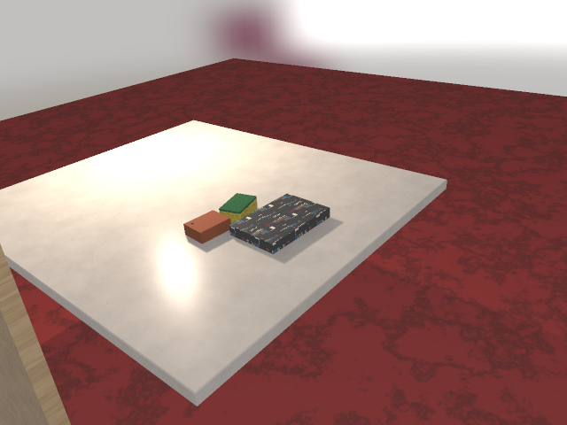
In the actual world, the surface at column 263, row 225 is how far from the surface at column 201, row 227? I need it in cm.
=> Approximately 14.1 centimetres.
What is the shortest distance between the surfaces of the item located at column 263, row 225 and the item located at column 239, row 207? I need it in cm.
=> Approximately 1.6 centimetres.
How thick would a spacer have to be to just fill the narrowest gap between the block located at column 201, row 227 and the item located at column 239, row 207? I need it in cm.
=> Approximately 0.9 centimetres.
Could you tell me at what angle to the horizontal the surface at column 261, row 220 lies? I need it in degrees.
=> Approximately 0 degrees.
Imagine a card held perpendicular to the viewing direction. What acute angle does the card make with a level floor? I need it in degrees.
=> Approximately 62 degrees.
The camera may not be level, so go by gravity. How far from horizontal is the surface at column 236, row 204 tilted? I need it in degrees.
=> Approximately 0 degrees.
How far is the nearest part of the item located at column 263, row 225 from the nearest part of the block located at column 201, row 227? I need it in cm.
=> Approximately 1.8 centimetres.
